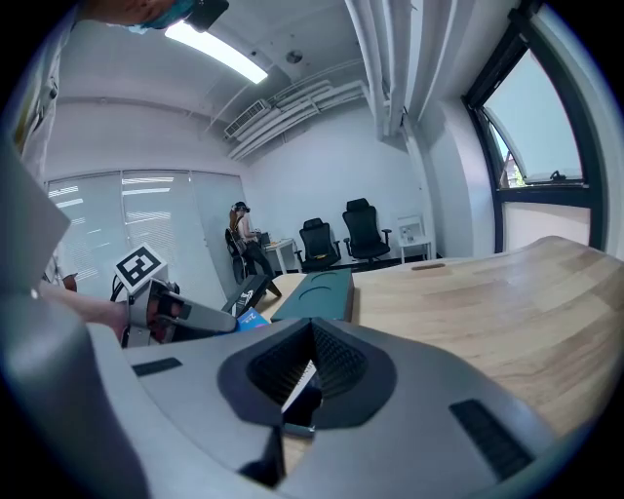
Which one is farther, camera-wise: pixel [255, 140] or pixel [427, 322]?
Pixel [255, 140].
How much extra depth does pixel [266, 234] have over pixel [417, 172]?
Approx. 1.14 m.
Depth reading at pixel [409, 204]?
Approx. 1.95 m.
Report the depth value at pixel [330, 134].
Approx. 2.18 m.
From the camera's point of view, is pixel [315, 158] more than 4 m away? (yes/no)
No.
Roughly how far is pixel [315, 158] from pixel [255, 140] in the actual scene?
Approx. 1.18 m.
